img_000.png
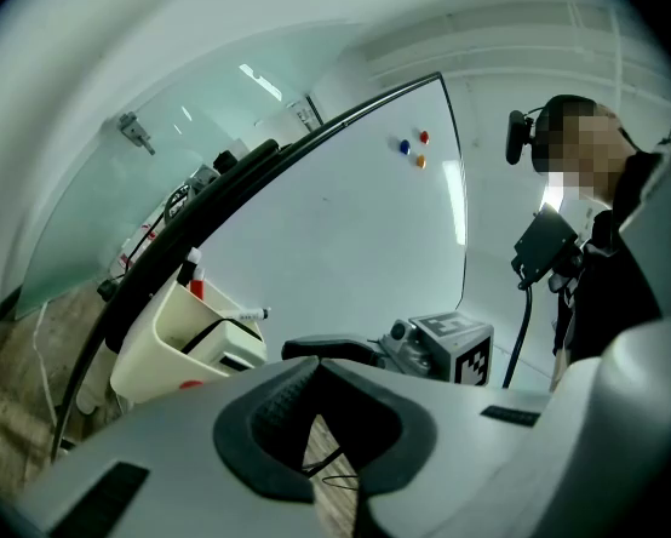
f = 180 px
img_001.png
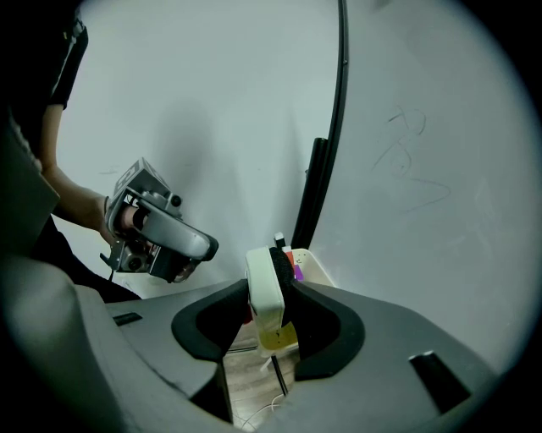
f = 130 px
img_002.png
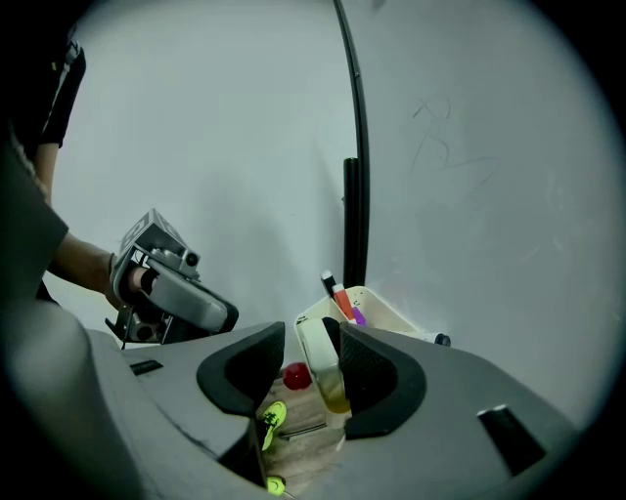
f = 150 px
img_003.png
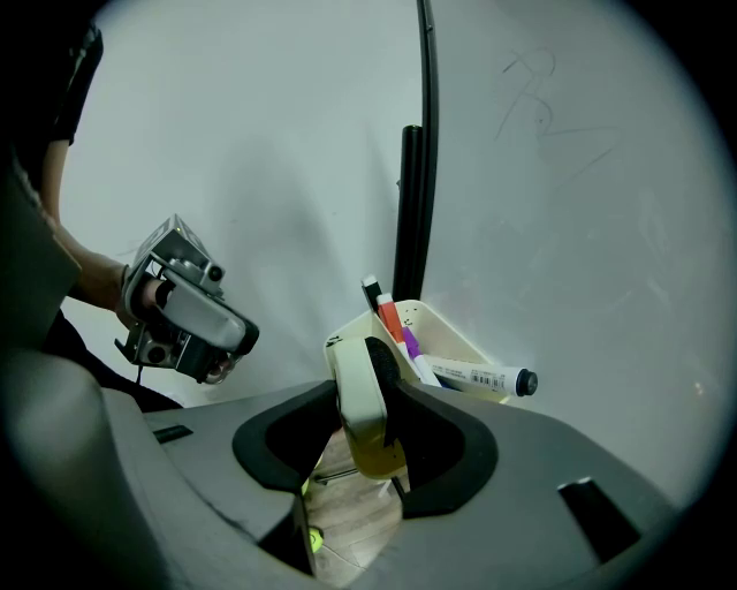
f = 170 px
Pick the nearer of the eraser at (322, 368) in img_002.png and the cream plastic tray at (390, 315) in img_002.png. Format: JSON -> {"result": "eraser"}
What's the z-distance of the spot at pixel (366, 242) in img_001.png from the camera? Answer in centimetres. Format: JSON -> {"result_cm": 10.4}
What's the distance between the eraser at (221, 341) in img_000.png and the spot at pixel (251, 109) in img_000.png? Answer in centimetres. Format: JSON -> {"result_cm": 157.9}
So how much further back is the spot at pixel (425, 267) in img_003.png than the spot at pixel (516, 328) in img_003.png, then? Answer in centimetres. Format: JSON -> {"result_cm": 7.9}
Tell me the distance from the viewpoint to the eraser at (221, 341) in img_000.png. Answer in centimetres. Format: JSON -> {"result_cm": 12.1}
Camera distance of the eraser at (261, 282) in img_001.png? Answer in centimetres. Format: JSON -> {"result_cm": 8.9}
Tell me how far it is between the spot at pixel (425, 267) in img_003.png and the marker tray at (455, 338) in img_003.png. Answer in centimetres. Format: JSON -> {"result_cm": 6.9}
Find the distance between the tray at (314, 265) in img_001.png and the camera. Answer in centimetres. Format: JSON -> {"result_cm": 18.1}
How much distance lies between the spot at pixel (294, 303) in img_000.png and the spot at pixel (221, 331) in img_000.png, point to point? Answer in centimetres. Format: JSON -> {"result_cm": 14.8}
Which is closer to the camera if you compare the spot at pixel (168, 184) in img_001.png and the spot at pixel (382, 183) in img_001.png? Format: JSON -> {"result": "spot at pixel (382, 183) in img_001.png"}
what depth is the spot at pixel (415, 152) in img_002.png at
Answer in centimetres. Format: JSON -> {"result_cm": 9.3}
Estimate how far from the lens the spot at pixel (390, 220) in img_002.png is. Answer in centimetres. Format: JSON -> {"result_cm": 13.5}
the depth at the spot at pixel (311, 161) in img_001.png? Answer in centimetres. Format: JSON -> {"result_cm": 17.1}
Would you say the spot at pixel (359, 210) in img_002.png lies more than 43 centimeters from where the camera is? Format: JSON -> {"result": false}
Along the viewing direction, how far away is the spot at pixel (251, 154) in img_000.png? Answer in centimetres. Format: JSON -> {"result_cm": 16.6}
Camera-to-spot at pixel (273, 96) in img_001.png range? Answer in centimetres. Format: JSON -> {"result_cm": 46.3}
